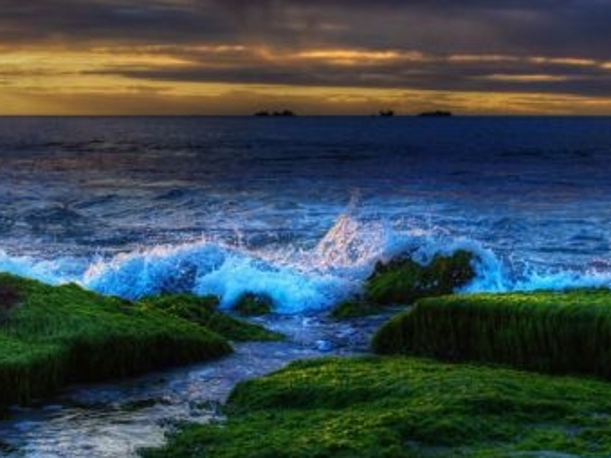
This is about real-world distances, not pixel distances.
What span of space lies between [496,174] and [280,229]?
2936cm

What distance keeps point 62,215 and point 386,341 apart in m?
20.9

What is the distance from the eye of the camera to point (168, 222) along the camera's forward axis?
2866 cm

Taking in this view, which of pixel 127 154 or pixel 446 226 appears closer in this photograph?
pixel 446 226

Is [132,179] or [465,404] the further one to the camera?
[132,179]

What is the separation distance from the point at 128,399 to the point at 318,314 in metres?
5.54

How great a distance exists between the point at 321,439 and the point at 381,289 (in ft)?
26.0

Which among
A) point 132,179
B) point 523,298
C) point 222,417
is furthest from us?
point 132,179

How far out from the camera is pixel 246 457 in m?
6.83

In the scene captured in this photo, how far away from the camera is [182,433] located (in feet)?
25.2

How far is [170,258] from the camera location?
53.6 ft

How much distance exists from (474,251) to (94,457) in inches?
376

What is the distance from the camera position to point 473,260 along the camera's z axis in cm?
1585

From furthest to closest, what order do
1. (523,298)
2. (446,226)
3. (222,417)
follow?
(446,226) → (523,298) → (222,417)

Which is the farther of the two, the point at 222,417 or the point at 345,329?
the point at 345,329

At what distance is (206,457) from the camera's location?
7064 millimetres

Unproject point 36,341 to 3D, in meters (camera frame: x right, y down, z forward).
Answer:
(-2.28, 0.96, 9.32)

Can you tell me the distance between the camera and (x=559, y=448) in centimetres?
688

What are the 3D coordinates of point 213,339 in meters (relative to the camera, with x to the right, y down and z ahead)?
(-0.90, 1.08, 10.81)

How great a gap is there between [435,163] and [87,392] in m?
57.1

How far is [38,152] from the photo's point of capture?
7513cm

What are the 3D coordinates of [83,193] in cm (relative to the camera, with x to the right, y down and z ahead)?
(-775, -122, 3819)

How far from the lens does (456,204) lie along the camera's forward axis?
36.0 meters
